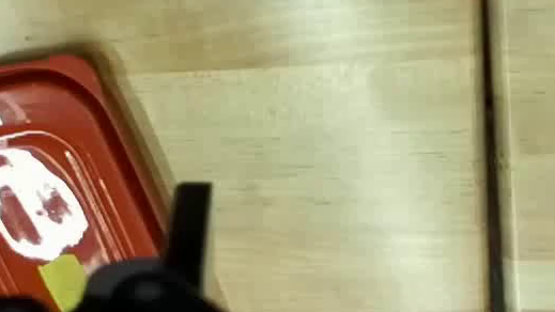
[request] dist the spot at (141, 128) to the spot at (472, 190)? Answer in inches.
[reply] 5.8 inches.
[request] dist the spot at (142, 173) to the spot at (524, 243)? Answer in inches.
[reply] 6.8 inches.
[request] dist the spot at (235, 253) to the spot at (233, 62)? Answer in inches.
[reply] 3.8 inches.
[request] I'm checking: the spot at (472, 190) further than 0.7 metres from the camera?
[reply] No.
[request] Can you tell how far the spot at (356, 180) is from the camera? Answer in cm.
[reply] 34.0 centimetres.
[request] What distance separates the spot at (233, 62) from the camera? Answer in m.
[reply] 0.328 metres.
